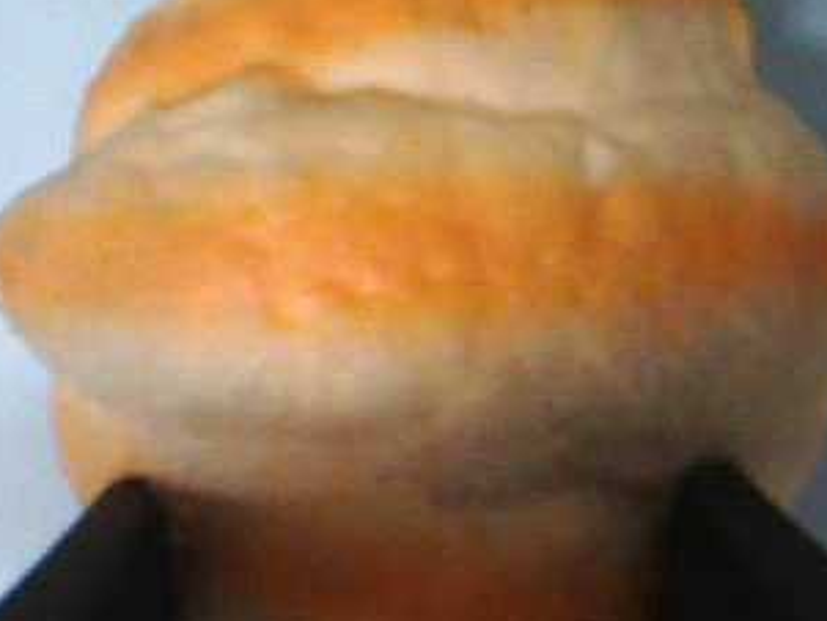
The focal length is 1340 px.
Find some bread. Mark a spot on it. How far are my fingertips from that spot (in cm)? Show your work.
Where the fingertips would meet: pixel (438, 578), depth ≈ 11.7 cm
Bread: pixel (432, 270), depth ≈ 10.4 cm
Forward = object depth - fingertip depth = 10.4 - 11.7 = -1.3 cm
Right of the fingertips ≈ -0.1 cm
Down from the fingertips ≈ -2.7 cm
Straight-line distance = sqrt(forward^2 + right^2 + down^2) = sqrt((-1.3)^2 + (-0.1)^2 + (-2.7)^2) = 3.0 cm
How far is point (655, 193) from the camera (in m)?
0.110
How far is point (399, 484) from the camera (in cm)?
10.7
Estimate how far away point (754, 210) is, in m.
0.114
